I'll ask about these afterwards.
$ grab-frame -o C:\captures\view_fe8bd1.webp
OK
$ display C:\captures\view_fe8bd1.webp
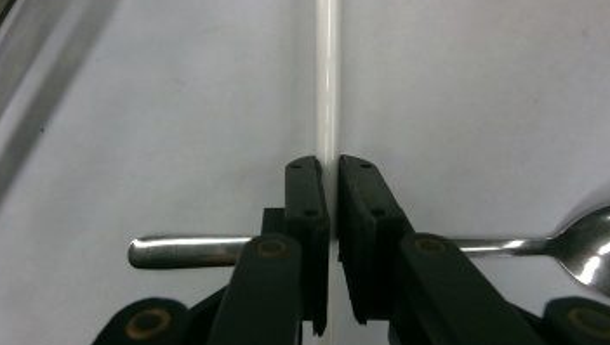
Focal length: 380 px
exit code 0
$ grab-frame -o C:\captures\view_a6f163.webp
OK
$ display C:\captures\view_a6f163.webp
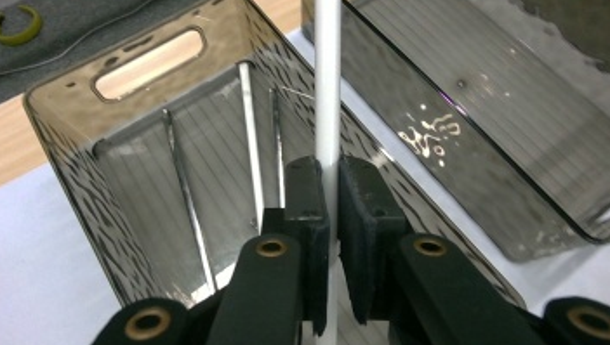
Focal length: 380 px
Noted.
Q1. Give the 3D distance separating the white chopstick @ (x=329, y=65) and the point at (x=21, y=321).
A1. Approximately 27.3 cm.

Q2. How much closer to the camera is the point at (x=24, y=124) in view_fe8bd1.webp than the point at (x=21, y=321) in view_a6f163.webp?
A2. 13.0 cm.

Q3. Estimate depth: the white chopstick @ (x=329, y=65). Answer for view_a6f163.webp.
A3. Approximately 8.9 cm.

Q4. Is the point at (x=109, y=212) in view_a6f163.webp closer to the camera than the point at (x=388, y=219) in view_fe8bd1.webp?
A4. No.

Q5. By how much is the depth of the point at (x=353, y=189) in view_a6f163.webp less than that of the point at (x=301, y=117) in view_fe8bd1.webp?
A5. 2.9 cm.

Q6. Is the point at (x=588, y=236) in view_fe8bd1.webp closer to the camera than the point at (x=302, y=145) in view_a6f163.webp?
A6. Yes.

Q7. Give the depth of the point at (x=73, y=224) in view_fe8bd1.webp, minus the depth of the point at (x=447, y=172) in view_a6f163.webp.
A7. -14.7 cm.

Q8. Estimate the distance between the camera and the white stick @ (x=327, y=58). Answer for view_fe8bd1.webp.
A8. Approximately 11.5 cm.

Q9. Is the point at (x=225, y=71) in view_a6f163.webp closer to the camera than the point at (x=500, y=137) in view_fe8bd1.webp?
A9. No.

